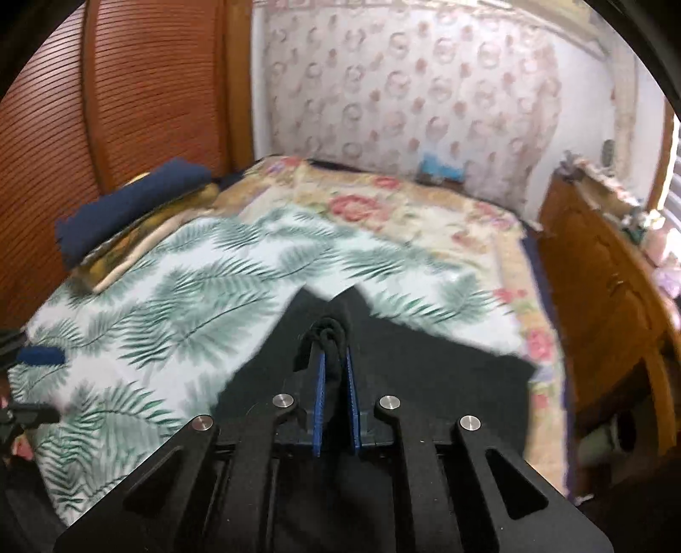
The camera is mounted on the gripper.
delta depth the surface at (499, 175) vs the surface at (508, 215) in inches?
16.5
If I'm looking through this camera, how far away is the surface at (433, 283) in inches?
11.8
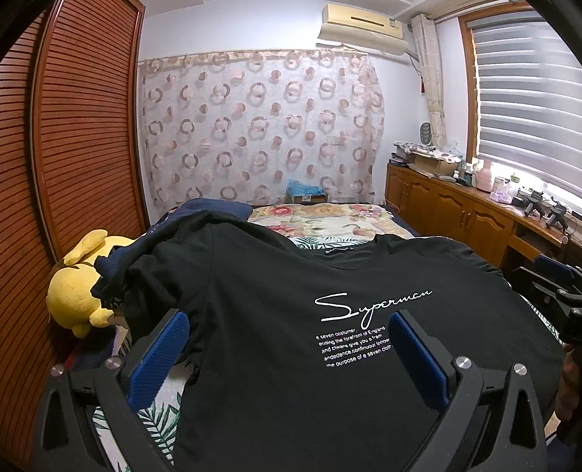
delta depth the surface at (191, 58) vs the surface at (208, 398) in inches?
53.9
If I'm looking through this camera, how far away is the surface at (368, 113) in inches?
77.5
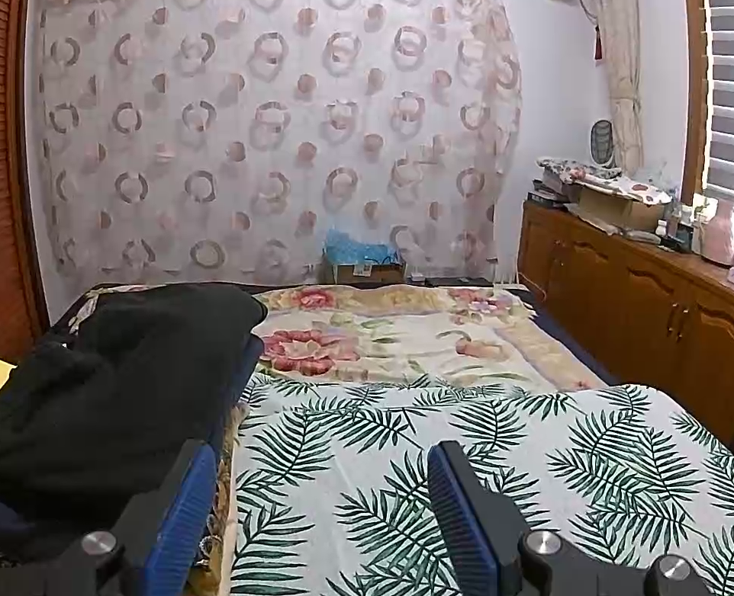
delta depth the surface at (688, 351) vs the surface at (671, 532) in inches?
39.9
If I'm looking through this camera, how far away is the surface at (119, 158) in inches?
70.3
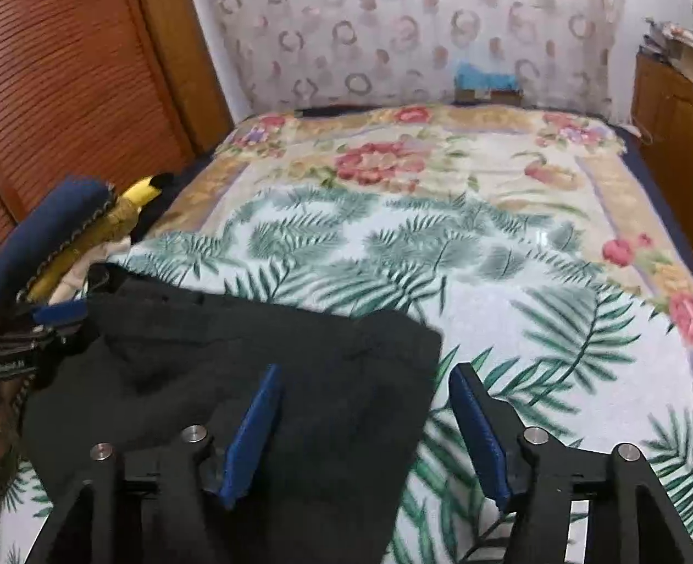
delta depth the surface at (401, 252) vs the surface at (382, 268) in inches?
9.6
If I'm looking through this camera, how far away is the surface at (400, 67) in inches?
60.4
